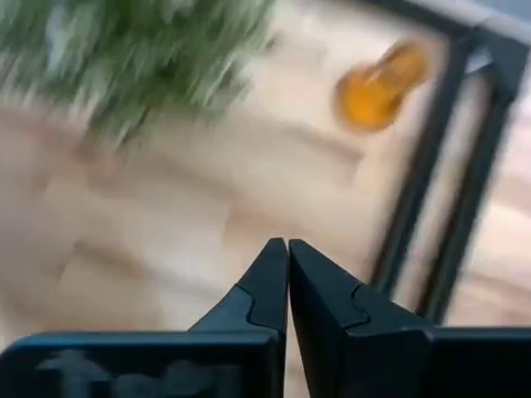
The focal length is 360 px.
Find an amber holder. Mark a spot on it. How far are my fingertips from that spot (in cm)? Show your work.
Where the fingertips would meet: at (295, 261), depth ≈ 10.9 cm
Amber holder: at (381, 85), depth ≈ 35.0 cm
Forward = object depth - fingertip depth = 35.0 - 10.9 = 24.1 cm
Right of the fingertips ≈ 10.7 cm
Down from the fingertips ≈ -13.0 cm
Straight-line distance = √(forward² + right² + down²) = √(24.1² + 10.7² + (-13.0)²) = 29.4 cm
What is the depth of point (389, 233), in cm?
35.3
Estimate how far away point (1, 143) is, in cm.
34.5
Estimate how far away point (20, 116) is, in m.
0.35
